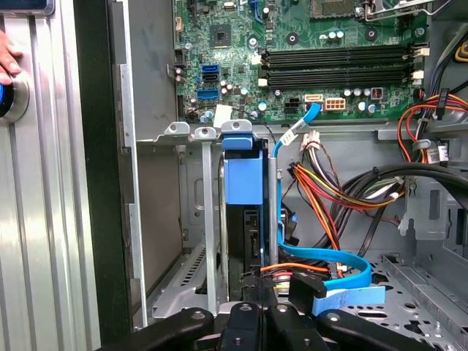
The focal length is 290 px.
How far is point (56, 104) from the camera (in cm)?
34.0
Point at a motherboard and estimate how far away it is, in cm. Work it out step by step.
Location: (267, 58)
Edges: (175, 61), (423, 61)
Apparent size = 423 - 175 = 248 px
Physical size ≈ 23.4 cm
Distance from the camera = focal length × physical size / apparent size = 290 × 23.4 / 248 = 27.4 cm
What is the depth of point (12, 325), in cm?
37.6
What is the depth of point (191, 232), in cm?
33.2
